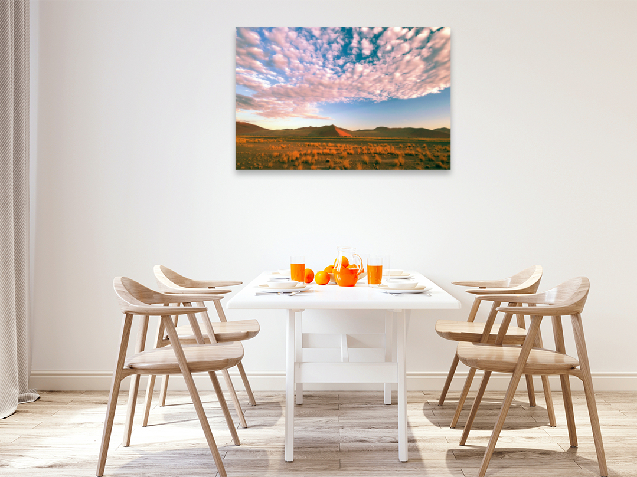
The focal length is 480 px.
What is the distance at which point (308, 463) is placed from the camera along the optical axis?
2059 millimetres

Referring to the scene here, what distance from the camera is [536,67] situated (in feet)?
9.88

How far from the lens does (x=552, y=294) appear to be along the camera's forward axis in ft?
6.71

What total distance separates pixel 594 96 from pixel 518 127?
1.69 ft

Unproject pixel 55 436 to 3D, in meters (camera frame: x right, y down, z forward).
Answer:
(-1.27, 0.96, 2.38)

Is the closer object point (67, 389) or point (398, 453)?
point (398, 453)

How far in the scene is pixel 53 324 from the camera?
3.11 meters

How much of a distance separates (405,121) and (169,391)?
2.26 m

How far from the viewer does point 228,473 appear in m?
1.99

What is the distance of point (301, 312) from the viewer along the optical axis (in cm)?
284

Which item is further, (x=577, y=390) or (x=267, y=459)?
(x=577, y=390)

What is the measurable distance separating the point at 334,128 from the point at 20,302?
214 cm

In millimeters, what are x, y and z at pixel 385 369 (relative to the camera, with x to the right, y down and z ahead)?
(287, 557, 2045)

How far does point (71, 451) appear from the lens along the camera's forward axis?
7.26ft

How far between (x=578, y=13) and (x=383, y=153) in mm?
1508

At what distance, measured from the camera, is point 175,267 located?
310 centimetres

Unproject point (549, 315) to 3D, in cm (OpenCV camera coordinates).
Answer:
(89, 30, 183)

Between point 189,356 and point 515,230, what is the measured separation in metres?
2.13

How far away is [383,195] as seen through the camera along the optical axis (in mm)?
3071

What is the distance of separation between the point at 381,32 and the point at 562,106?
1.24 metres

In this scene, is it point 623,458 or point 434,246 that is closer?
point 623,458
